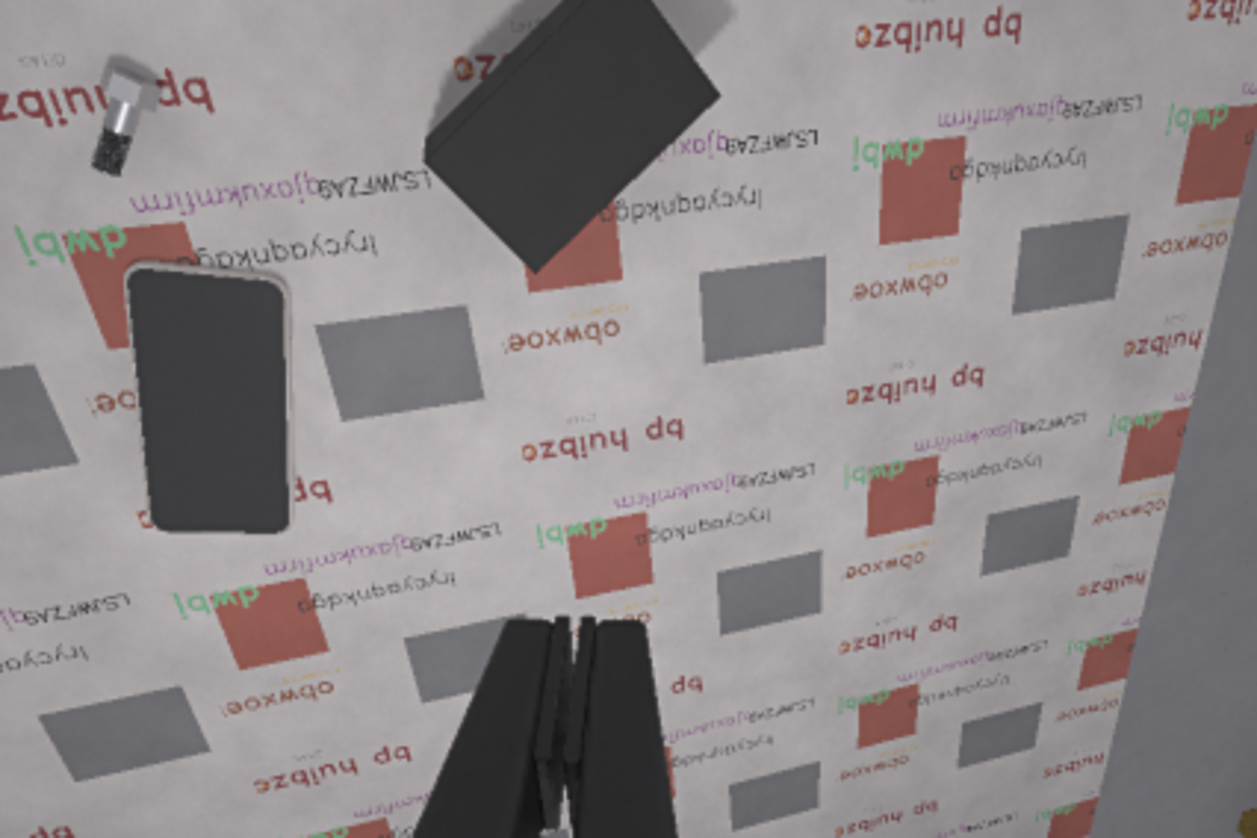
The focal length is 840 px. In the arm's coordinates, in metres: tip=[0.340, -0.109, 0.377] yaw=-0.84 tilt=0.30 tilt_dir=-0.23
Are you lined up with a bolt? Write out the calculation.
Bolt: pixel (122, 116)
Going straight down, the gripper lands at: (476, 205)
Offset right in the image ≈ -0.141 m
Offset up in the image ≈ 0.027 m
Image right, in the arm's axes = (cos(yaw), sin(yaw)) = (cos(-0.84), sin(-0.84)) = (0.667, -0.745)
Image up, in the arm's axes = (-sin(yaw), cos(yaw)) = (0.745, 0.667)
Move = offset right × image right + offset up × image up = -0.141 × (0.667, -0.745) + 0.027 × (0.745, 0.667) = (-0.074, 0.123) m
Goal = tip + move = (0.340, -0.109) + (-0.074, 0.123) = (0.266, 0.014) m
Length of the move = √((-0.074)² + 0.123²) = 0.144 m
Lined up (within 0.02 m)? 0.144 ≥ 0.02, so no
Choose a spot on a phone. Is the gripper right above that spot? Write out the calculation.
Phone: pixel (213, 396)
Going straight down, the gripper lands at: (476, 205)
Offset right in the image ≈ -0.135 m
Offset up in the image ≈ -0.104 m
Image right, in the arm's axes = (cos(yaw), sin(yaw)) = (cos(-0.84), sin(-0.84)) = (0.667, -0.745)
Image up, in the arm's axes = (-sin(yaw), cos(yaw)) = (0.745, 0.667)
Move = offset right × image right + offset up × image up = -0.135 × (0.667, -0.745) + (-0.104) × (0.745, 0.667) = (-0.168, 0.031) m
Goal = tip + move = (0.340, -0.109) + (-0.168, 0.031) = (0.172, -0.078) m
Length of the move = √((-0.168)² + 0.031²) = 0.171 m
Lined up (within 0.02 m)? 0.171 ≥ 0.02, so no
